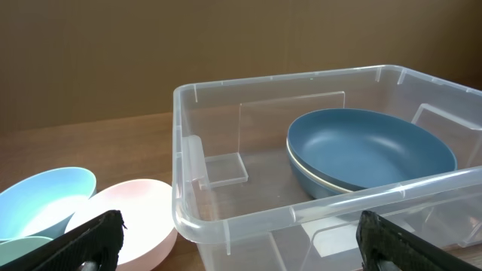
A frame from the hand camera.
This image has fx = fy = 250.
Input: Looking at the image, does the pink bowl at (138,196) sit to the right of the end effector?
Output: No
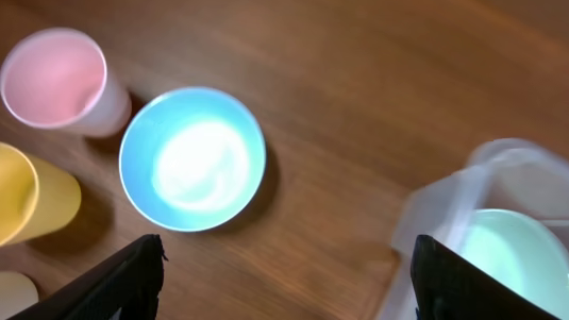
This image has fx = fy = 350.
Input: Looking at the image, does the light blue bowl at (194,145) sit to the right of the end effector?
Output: No
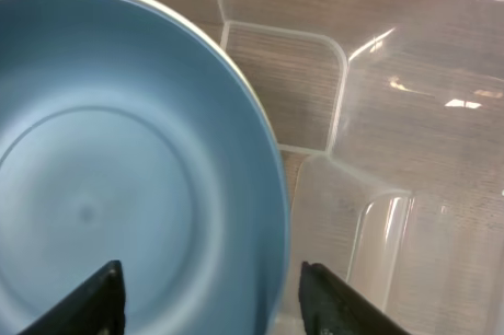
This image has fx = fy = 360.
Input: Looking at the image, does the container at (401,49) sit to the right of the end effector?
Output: Yes
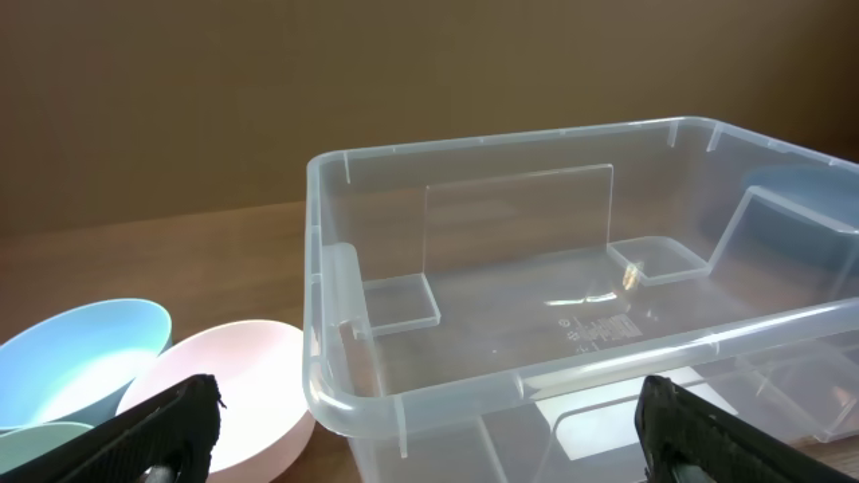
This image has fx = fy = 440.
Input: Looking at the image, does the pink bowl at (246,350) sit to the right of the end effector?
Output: No
